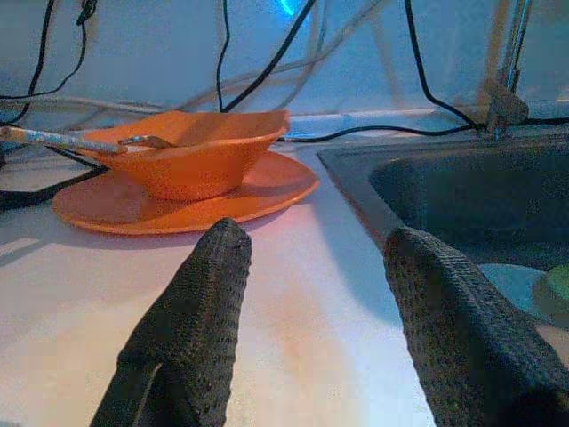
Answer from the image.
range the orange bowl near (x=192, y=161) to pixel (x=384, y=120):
35.0 cm
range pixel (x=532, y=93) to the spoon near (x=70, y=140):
61.2 cm
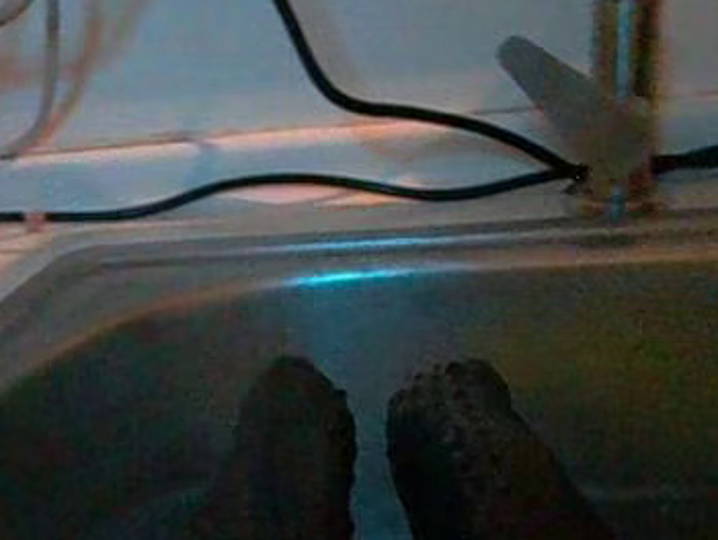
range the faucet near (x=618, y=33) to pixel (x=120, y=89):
25.4 cm
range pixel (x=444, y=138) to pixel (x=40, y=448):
24.5 cm
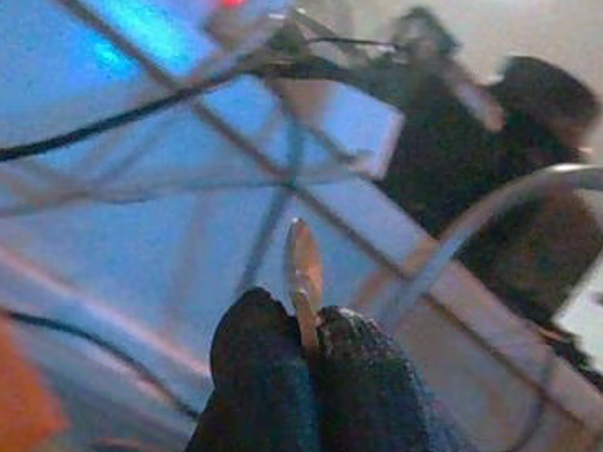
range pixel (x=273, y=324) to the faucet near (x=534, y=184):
44.9 cm
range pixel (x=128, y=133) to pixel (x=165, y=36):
7.4 cm
